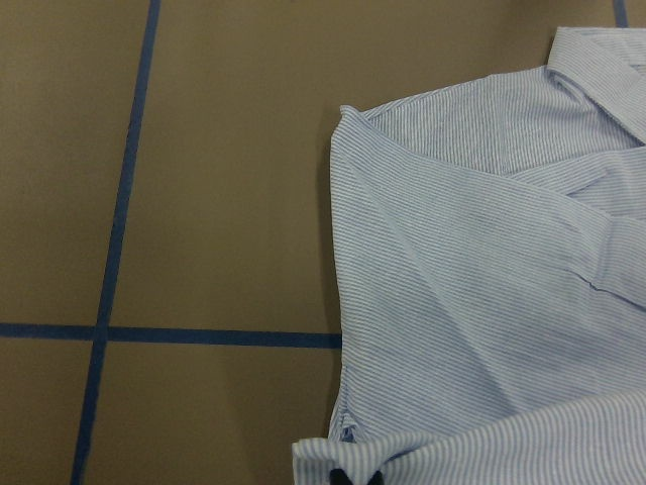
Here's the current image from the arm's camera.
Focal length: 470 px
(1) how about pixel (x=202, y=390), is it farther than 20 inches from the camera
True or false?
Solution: False.
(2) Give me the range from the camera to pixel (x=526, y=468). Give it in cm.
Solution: Maybe 20.5 centimetres.
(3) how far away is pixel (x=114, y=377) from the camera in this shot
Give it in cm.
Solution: Pixel (x=114, y=377) sits about 32.3 centimetres away.
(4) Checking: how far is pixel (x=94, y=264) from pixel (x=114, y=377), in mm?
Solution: I'd say 84 millimetres.
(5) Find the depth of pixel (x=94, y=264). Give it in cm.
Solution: About 34.5 centimetres from the camera.
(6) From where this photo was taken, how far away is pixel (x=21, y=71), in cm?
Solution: Roughly 39.4 centimetres from the viewpoint.
